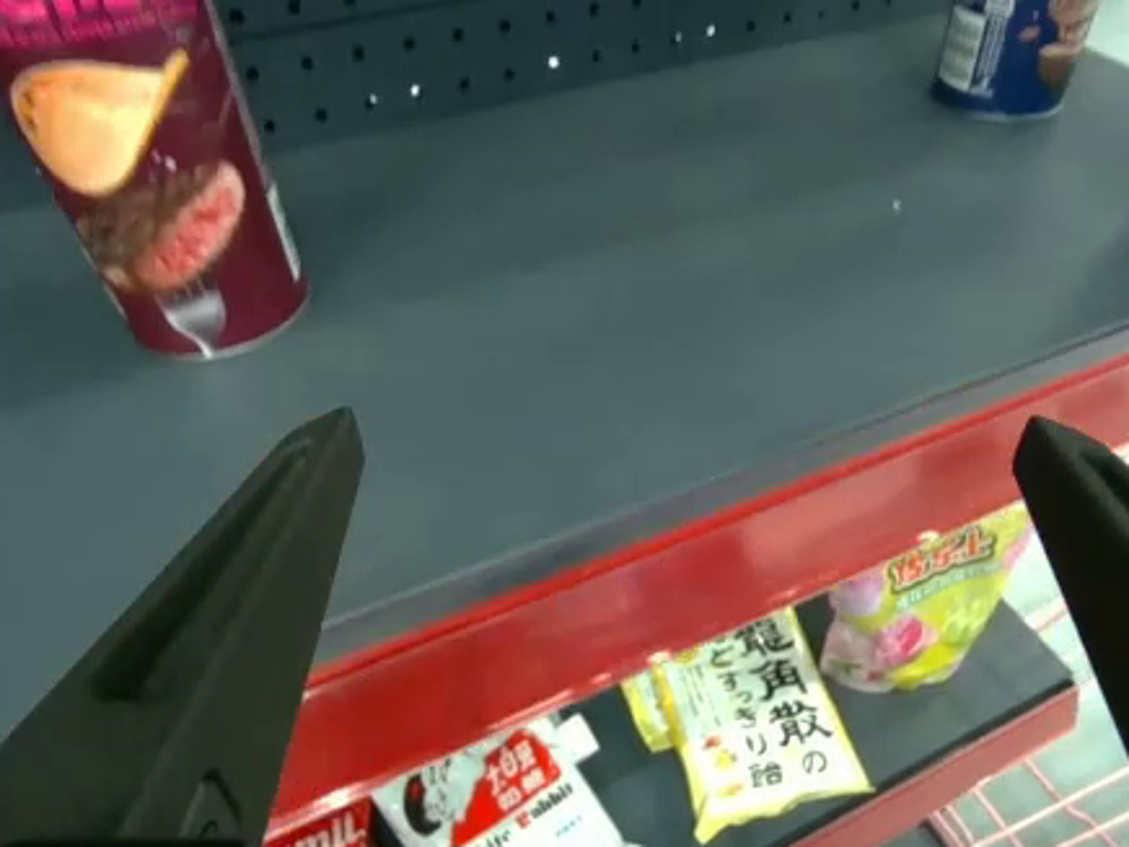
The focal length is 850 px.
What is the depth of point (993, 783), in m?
1.056
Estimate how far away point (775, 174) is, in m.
0.393
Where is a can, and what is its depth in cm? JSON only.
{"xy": [110, 68], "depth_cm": 24.0}
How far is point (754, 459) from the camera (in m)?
0.264
